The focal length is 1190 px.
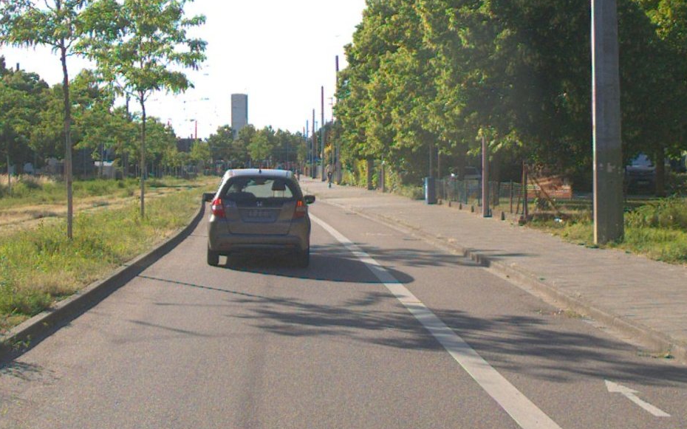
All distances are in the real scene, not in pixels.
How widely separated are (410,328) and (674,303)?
347 centimetres

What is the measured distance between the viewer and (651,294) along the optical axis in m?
14.8

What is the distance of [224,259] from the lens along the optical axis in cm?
1864

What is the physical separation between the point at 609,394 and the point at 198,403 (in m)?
3.01

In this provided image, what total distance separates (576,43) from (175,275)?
14.9 metres

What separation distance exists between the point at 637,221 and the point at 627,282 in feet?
31.3

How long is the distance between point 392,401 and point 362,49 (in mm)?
54731

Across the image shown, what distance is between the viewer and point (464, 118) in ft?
100

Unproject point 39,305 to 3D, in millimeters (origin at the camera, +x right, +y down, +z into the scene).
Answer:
(-3057, 876, 11895)

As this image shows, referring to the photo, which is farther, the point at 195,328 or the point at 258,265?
the point at 258,265

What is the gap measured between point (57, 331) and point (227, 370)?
2494mm

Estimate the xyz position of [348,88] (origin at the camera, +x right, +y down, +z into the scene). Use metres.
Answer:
(0.28, -7.13, 71.05)

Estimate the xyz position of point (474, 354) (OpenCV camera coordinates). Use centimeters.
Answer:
(115, 118, 1064)

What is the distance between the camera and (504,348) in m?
11.2

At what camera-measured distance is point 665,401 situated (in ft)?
28.5

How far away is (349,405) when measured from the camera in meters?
8.20

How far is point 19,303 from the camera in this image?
11.6 meters

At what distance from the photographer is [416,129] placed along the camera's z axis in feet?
130

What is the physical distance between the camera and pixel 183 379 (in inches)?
355

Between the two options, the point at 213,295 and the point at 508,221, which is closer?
the point at 213,295

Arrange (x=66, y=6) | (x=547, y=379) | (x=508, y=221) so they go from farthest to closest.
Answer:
(x=508, y=221)
(x=66, y=6)
(x=547, y=379)

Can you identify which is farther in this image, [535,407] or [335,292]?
[335,292]

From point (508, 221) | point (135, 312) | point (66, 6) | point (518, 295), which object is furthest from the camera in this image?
point (508, 221)
